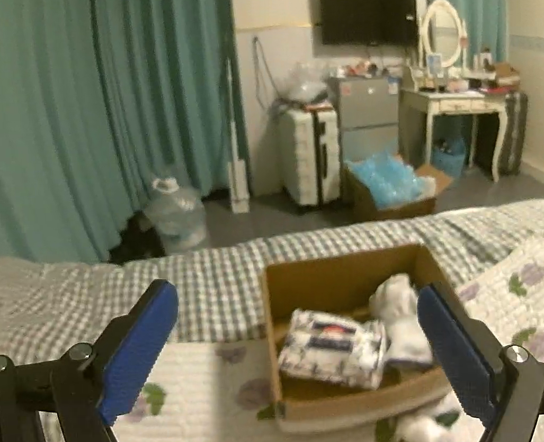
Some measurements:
<question>What is the Euclidean distance between the surface at (220, 30) and the surface at (391, 195)? Reply in plain English.</question>
<answer>The straight-line distance between the surface at (220, 30) and the surface at (391, 195) is 1.491 metres.</answer>
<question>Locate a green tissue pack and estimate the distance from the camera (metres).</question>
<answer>There isn't a green tissue pack in this view.</answer>
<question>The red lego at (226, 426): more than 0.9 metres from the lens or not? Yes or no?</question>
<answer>I don't see the red lego anywhere in the frame.</answer>
<question>Identify the one closer to the camera: the surface at (345, 316) or the surface at (433, 421). Reply in plain English.</question>
<answer>Comparing how far the surface at (345, 316) and the surface at (433, 421) are from the camera, the nearer is the surface at (433, 421).</answer>
<question>the surface at (424, 310) or the open cardboard box at (340, 279) nearer to camera
Reply in plain English.</question>
<answer>Of the surface at (424, 310) and the open cardboard box at (340, 279), the one in front from the camera's view is the surface at (424, 310).</answer>
